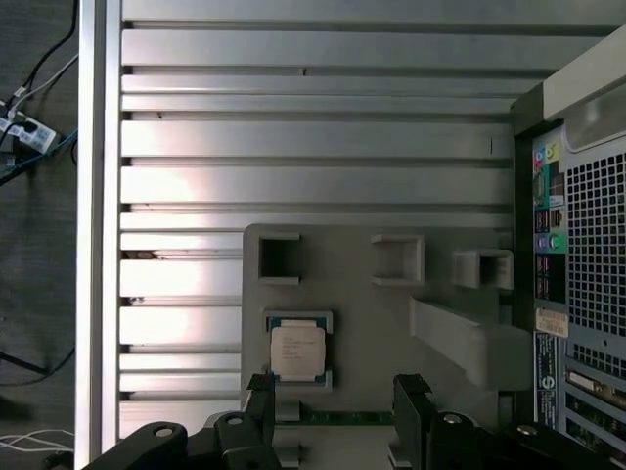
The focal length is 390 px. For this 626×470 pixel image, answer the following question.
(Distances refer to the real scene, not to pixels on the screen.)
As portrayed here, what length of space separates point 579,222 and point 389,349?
170 mm

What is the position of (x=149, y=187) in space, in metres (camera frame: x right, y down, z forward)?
(-0.139, -0.044, 0.328)

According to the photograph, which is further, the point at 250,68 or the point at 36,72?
the point at 36,72

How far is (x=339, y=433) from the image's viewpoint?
1.055 ft

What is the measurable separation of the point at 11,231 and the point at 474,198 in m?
1.298

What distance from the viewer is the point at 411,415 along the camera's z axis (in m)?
0.124

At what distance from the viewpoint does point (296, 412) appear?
302mm

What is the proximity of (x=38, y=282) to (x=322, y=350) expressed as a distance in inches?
45.41

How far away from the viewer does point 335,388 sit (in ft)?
1.057

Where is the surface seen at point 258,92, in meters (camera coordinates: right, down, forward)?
(-0.047, -0.127, 0.334)

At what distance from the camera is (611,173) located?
239 millimetres

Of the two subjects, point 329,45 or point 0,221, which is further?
point 0,221

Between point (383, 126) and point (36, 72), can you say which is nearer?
point (383, 126)

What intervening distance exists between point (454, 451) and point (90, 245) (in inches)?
12.69

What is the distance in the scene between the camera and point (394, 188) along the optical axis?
33.4 centimetres

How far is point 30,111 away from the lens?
3.725 feet

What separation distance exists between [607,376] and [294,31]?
348 millimetres

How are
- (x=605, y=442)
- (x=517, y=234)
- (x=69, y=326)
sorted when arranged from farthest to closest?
1. (x=69, y=326)
2. (x=517, y=234)
3. (x=605, y=442)

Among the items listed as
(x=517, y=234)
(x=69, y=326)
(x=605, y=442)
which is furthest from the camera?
(x=69, y=326)

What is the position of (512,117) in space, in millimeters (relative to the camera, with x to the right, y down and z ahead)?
(171, -104, 328)

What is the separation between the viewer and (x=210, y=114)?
332 mm

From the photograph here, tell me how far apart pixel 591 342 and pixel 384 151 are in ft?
0.674

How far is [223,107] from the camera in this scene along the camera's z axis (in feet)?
1.089
